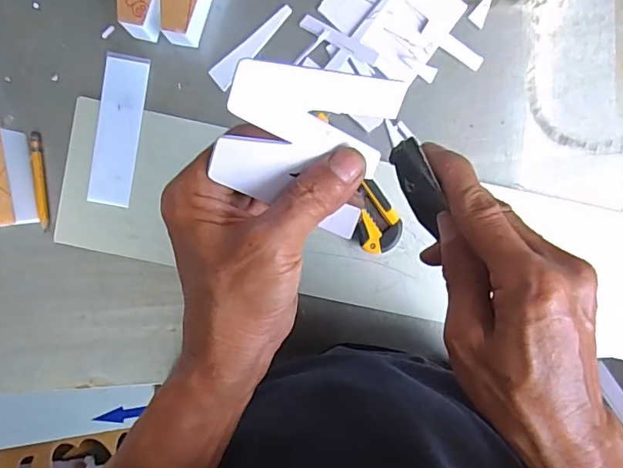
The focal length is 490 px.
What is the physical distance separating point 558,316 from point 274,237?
12.8 centimetres

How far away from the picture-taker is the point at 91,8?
0.449 meters

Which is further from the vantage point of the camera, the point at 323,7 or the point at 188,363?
the point at 323,7

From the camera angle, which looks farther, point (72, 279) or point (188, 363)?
point (72, 279)

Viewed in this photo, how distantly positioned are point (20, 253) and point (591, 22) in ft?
1.899

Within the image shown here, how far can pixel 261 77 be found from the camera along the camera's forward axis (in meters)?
0.220

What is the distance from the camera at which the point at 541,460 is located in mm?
225

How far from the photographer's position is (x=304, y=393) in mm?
318

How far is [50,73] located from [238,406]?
370 mm

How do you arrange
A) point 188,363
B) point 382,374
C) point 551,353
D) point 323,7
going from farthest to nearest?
point 323,7 → point 382,374 → point 188,363 → point 551,353

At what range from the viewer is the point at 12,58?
1.487 ft

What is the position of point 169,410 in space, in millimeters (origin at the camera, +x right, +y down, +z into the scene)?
(-69, 87, 240)

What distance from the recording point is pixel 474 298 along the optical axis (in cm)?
23.5

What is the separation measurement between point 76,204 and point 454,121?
1.189ft

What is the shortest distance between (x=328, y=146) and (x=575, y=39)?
351 mm

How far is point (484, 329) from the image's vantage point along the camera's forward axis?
0.739 ft

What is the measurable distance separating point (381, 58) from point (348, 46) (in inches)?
1.29

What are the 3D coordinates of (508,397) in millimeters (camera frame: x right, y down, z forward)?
(89, 74, 219)

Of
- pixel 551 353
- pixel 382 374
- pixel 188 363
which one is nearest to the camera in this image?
pixel 551 353

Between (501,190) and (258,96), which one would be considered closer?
(258,96)

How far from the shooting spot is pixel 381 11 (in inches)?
17.61

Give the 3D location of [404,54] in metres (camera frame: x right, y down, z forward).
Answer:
(0.086, -0.166, 0.451)

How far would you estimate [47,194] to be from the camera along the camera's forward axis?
46.1 cm
